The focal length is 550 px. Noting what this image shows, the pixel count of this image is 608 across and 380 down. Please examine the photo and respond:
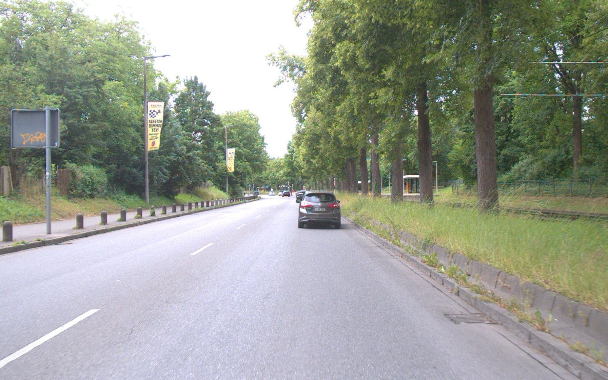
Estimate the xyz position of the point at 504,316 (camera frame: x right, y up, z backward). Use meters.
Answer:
(2.38, -1.43, -6.46)

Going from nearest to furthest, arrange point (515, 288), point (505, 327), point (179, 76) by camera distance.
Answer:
point (505, 327)
point (515, 288)
point (179, 76)

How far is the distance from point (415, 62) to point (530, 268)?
476 inches

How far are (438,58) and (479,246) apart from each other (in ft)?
10.6

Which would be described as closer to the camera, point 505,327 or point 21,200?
point 505,327

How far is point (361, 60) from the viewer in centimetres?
1413

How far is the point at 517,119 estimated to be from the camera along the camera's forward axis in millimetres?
46221

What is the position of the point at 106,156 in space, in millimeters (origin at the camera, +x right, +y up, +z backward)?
(-13899, 2221, -38820)

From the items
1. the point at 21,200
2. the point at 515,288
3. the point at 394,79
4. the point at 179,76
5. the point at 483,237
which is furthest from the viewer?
the point at 179,76

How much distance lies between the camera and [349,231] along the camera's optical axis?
20.5 m

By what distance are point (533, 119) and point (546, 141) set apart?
6.81ft

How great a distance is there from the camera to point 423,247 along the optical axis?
1246 centimetres

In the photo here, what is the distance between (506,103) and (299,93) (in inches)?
1133

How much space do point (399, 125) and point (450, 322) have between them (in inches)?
580

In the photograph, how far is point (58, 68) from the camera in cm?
3391

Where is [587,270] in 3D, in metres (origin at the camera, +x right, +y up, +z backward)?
(3.15, -0.85, -6.00)

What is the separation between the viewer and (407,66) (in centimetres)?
1822

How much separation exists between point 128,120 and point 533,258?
37.3 meters

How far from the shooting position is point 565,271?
21.0 feet

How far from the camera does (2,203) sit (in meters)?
22.5

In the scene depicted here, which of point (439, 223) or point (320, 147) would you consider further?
point (320, 147)

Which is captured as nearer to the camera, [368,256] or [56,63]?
[368,256]

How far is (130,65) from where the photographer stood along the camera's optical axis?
43747 mm
